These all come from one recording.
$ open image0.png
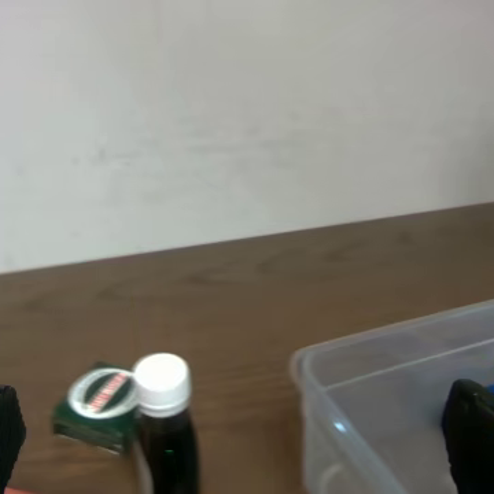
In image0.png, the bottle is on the left.
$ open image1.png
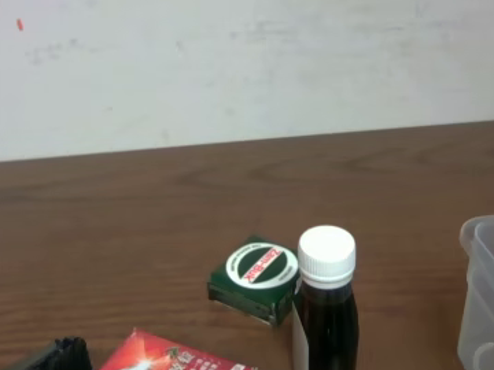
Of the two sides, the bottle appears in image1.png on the right.
